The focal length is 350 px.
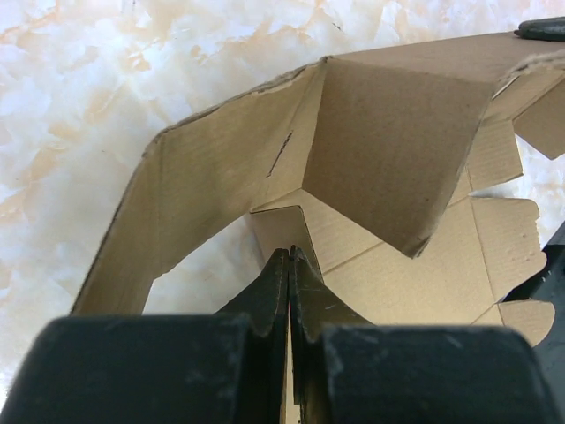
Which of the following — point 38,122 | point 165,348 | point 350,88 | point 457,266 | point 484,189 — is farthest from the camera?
point 484,189

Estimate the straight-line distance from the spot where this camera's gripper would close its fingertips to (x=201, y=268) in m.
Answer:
0.05

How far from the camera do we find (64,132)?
148 mm

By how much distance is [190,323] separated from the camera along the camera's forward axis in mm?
34

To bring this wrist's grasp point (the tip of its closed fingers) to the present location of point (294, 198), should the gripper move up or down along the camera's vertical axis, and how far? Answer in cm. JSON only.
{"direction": "up", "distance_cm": 2.7}

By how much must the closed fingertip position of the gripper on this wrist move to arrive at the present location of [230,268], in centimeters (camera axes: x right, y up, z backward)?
(-3.0, -1.0, -3.0)

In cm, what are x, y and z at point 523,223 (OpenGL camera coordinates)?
(18.4, -0.8, -26.5)

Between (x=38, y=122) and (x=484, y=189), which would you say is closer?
(x=38, y=122)

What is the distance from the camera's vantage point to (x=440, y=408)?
0.094ft

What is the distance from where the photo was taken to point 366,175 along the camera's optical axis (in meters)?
0.09

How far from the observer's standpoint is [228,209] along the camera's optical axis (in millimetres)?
148

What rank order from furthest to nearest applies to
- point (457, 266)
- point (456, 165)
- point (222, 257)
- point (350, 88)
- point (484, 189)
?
point (484, 189) > point (457, 266) > point (222, 257) > point (350, 88) > point (456, 165)

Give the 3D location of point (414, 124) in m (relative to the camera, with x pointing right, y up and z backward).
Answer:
(0.029, 0.020, -0.079)

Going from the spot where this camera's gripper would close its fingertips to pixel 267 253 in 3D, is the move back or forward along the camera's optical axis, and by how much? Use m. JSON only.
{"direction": "forward", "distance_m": 0.033}

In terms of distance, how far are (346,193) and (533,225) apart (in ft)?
0.80

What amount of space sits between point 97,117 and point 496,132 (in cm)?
26.3

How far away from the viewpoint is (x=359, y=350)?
32 millimetres

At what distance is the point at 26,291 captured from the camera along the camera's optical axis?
0.463ft

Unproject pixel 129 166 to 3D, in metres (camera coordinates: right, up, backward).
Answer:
(-0.073, 0.021, -0.159)

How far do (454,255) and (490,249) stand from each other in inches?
1.40

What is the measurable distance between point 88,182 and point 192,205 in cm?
6.2

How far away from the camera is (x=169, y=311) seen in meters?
0.17

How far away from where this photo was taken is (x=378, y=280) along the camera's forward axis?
0.22m

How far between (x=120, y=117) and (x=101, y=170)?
2.6cm

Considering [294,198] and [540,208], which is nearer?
[294,198]

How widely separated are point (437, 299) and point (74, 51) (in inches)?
10.00

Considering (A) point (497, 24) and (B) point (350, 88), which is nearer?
(B) point (350, 88)
